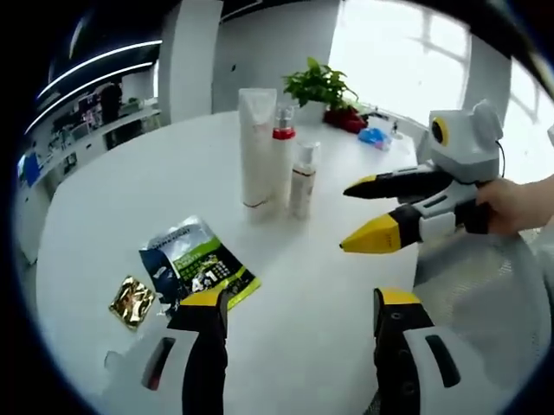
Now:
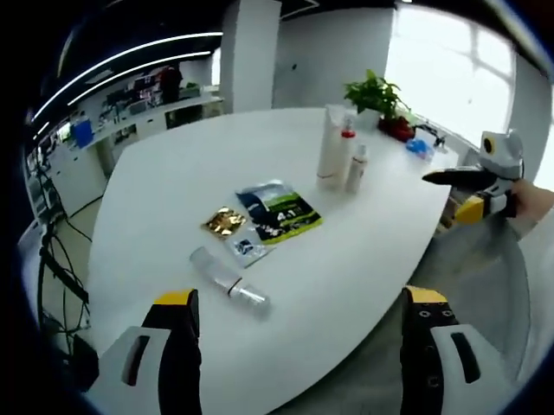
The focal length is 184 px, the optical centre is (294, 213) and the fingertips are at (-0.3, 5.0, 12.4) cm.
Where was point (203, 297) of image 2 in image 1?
out of view
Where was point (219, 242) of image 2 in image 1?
[129, 335]
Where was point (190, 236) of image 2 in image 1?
[99, 325]
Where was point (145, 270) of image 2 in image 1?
out of view
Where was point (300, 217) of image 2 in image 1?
[224, 282]
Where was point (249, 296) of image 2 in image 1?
out of view
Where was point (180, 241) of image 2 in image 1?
[88, 335]
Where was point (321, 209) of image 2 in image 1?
[255, 260]
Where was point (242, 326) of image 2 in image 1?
out of view
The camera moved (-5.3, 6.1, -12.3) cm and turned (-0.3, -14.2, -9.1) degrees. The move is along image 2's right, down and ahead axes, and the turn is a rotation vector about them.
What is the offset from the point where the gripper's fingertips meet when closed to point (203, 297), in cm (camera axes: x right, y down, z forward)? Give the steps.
Same point in image 1: out of view, so can't triangulate
Depth by eye ≈ 20.0 cm
Right of the camera ≈ -11.9 cm
Down from the camera ≈ 11.1 cm
From the fingertips = (right, down, depth) − fingertips = (-11.9, 11.1, 20.0) − (-0.3, 5.0, 12.4) = (-11.6, 6.1, 7.6) cm
Would closing now pinch that exact spot? no
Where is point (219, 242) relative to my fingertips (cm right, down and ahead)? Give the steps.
Same point in image 1: (129, 335)
Lens distortion: too large to triangulate
Depth by eye ≈ 27.1 cm
Right of the camera ≈ -12.0 cm
Down from the camera ≈ 4.7 cm
From the fingertips = (right, down, depth) − fingertips = (-12.0, 4.7, 27.1) − (-0.3, 5.0, 12.4) = (-11.7, -0.3, 14.7) cm
Would closing now pinch that exact spot? no
